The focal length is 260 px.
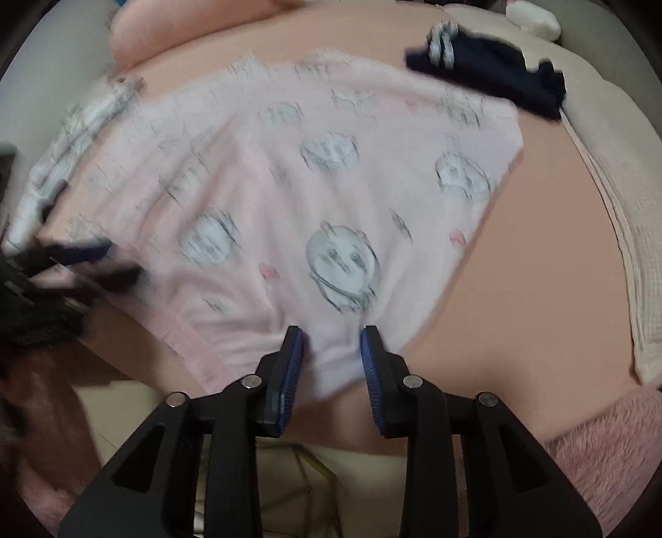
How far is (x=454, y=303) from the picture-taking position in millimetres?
120

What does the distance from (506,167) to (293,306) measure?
0.603 feet

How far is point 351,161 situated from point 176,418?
0.161 meters

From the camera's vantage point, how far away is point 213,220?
0.473ft

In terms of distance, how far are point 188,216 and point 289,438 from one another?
147 millimetres

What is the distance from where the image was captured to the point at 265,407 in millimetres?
70

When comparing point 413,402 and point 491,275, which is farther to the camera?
point 491,275

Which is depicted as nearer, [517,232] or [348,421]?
[348,421]

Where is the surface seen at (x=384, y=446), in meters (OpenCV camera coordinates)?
(0.026, 0.084, 0.098)

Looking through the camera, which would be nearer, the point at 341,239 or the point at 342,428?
the point at 342,428

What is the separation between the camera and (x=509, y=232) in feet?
0.438

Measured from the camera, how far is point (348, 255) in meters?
0.131

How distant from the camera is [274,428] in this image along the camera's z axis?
6.3cm

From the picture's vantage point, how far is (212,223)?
0.144m

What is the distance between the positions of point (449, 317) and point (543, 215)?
0.385ft

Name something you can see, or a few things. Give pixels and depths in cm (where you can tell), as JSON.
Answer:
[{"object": "cream blanket", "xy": [621, 199]}, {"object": "pink fuzzy cover", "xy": [600, 447]}, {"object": "shorts", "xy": [323, 199], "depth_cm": 14.3}]

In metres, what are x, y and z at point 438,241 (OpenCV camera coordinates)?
(0.059, -0.015, 0.129)

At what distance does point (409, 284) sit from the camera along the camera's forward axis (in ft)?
0.406
